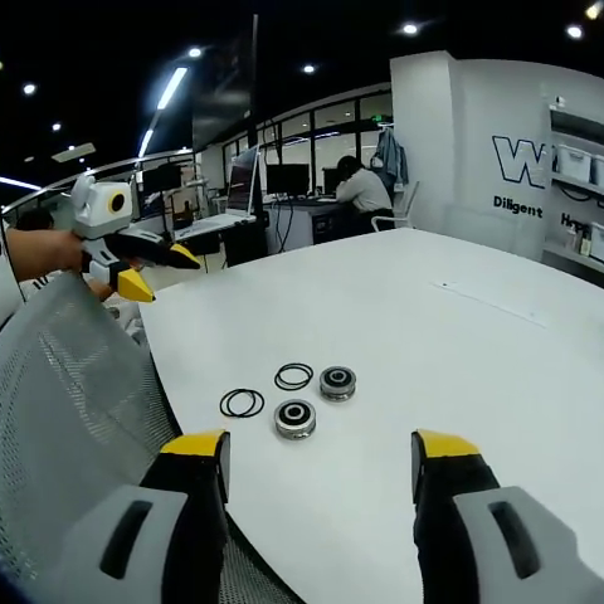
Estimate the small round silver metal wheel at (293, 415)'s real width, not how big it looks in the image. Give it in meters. 0.040
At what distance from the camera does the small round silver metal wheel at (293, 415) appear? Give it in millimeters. 248
